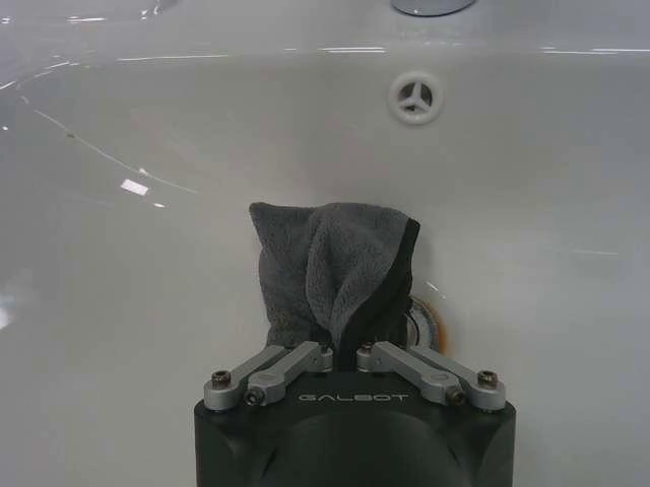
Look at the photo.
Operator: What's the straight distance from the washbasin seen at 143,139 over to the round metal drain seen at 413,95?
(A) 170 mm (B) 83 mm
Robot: (A)
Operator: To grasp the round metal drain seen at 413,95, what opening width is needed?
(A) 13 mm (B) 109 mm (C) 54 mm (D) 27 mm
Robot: (D)
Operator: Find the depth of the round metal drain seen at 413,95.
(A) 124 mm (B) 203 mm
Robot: (B)
